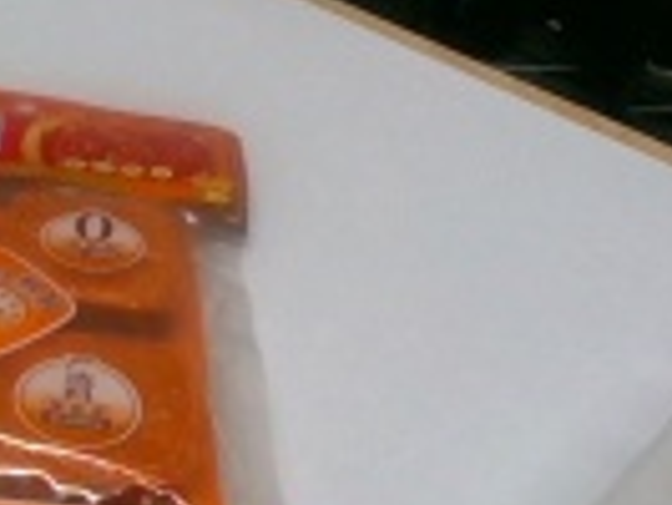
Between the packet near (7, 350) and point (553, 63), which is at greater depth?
point (553, 63)
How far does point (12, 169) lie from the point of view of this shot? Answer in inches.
16
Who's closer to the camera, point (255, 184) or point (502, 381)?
point (502, 381)
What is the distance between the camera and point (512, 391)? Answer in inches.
15
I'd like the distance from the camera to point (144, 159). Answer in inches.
17
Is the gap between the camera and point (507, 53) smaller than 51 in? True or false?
false
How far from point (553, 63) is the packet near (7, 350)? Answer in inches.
84
